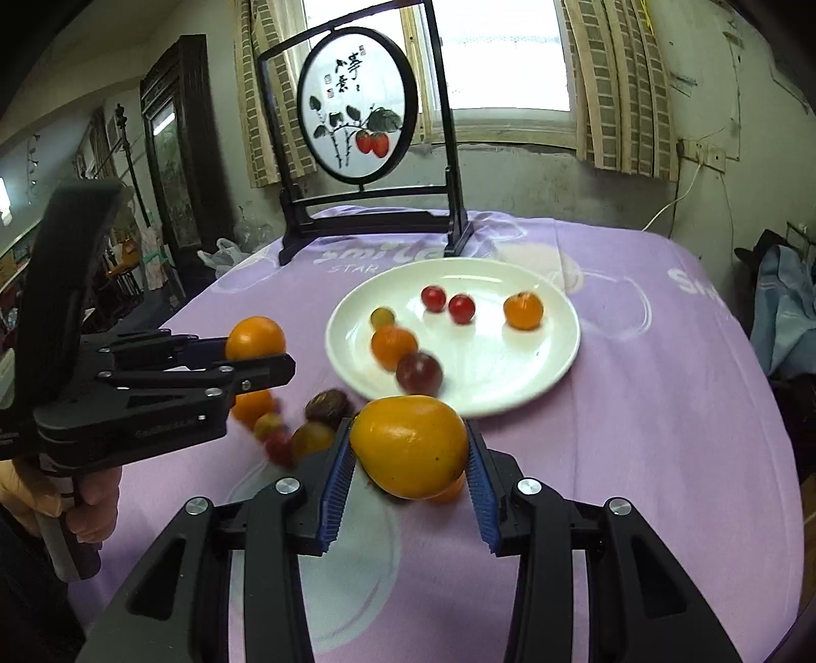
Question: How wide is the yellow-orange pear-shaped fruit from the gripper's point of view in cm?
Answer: About 3.9 cm

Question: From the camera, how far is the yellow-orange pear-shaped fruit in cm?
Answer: About 9.3 cm

